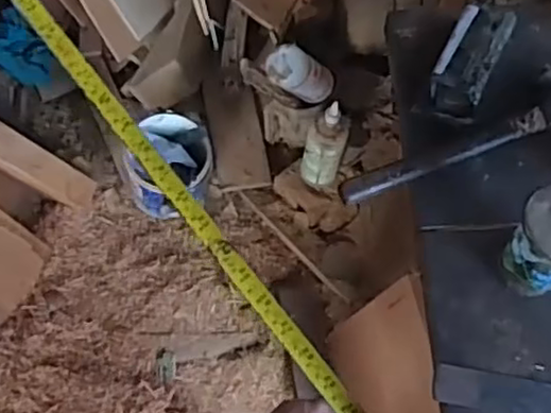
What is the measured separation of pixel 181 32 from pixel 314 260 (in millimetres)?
674

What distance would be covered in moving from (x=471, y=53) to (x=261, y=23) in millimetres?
1093

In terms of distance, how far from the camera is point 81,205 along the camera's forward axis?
5.570ft

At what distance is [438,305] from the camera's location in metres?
0.709

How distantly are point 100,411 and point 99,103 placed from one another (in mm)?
1154

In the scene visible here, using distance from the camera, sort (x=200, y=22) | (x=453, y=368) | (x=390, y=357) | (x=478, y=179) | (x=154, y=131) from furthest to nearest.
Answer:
(x=200, y=22) → (x=154, y=131) → (x=390, y=357) → (x=478, y=179) → (x=453, y=368)

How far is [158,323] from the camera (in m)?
1.605

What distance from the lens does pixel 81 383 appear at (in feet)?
5.137

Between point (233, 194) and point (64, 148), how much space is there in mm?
479

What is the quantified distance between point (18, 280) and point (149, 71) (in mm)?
603

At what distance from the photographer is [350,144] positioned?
168.0 centimetres

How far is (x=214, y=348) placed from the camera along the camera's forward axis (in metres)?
1.574

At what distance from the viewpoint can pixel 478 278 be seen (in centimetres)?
72.3

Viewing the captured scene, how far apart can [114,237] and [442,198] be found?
1.091 meters

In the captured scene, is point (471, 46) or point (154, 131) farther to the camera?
point (154, 131)

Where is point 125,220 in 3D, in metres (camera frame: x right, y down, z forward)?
(-0.365, 0.033, 1.701)

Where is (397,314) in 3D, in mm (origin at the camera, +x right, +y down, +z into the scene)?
(217, 192, 1252)

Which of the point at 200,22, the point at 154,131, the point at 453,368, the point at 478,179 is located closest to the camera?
the point at 453,368

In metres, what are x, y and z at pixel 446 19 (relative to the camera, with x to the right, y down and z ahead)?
(0.205, -0.225, 0.842)

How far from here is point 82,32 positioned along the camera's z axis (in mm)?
1863

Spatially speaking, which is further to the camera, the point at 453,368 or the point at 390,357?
the point at 390,357

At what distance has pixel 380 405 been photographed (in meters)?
1.315

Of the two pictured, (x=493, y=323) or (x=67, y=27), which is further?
(x=67, y=27)
